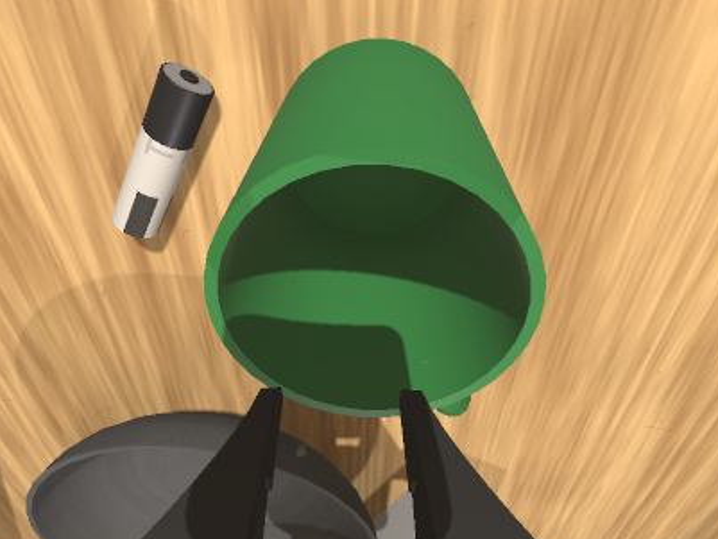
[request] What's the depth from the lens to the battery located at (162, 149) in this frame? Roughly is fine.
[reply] Somewhere near 17 cm.
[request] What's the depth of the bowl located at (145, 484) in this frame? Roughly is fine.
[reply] Somewhere near 31 cm.
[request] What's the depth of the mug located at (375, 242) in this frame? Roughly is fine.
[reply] Somewhere near 20 cm.
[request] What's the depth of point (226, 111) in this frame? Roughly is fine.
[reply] Somewhere near 18 cm.
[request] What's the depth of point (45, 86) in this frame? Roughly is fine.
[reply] Somewhere near 18 cm.
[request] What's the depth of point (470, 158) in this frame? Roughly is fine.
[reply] Somewhere near 10 cm.
